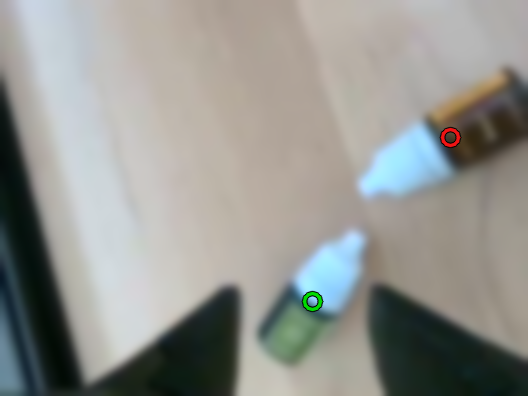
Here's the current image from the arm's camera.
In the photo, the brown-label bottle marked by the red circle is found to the right of the gripper.
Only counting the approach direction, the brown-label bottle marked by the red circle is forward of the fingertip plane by 2cm.
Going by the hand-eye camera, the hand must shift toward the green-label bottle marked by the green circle down.
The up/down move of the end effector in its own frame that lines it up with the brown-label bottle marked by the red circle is 4cm up.
